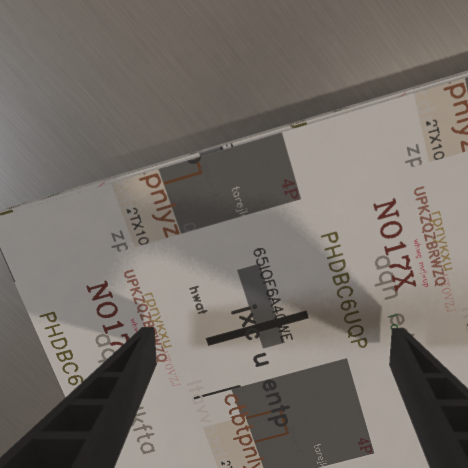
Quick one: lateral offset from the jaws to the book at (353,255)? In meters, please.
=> 0.024 meters to the right.
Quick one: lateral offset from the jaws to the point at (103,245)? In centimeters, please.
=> 5.0 centimeters to the left.
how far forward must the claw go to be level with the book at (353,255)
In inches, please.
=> 0.4 inches.
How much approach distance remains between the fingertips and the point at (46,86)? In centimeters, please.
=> 2.4 centimeters.
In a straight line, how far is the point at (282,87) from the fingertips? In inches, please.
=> 3.0 inches.
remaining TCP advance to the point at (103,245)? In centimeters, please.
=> 1.0 centimeters.
